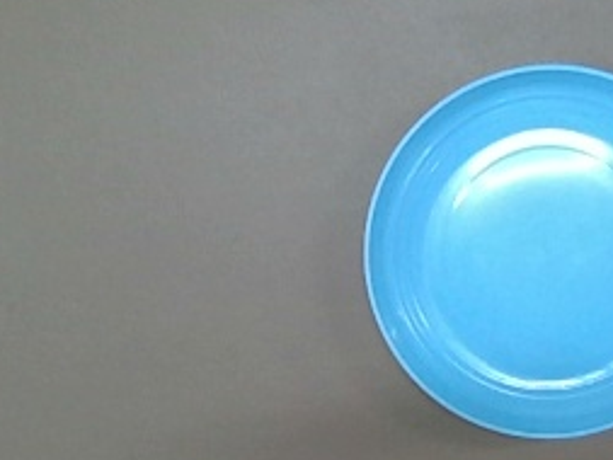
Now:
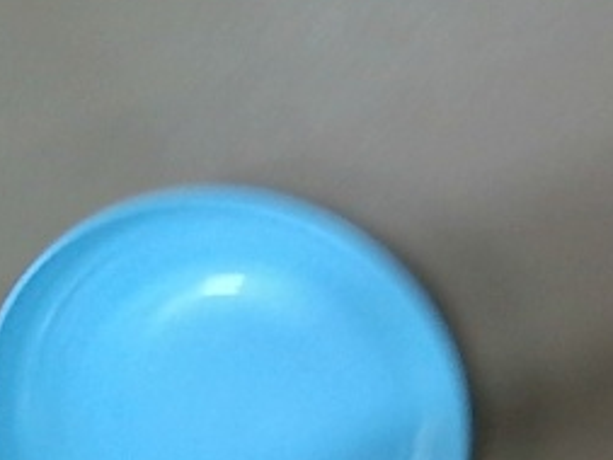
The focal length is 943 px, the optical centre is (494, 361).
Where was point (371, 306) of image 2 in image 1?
out of view
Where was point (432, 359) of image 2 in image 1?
out of view
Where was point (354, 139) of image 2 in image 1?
out of view
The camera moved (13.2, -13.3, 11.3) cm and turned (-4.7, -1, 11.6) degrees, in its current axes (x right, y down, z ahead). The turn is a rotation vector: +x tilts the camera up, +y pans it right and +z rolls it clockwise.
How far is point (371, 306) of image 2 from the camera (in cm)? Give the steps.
Match in image 1: out of view, so can't triangulate
Depth by eye ~ 38.1 cm
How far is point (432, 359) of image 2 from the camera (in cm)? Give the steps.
Match in image 1: out of view, so can't triangulate
Depth by eye ~ 38.2 cm
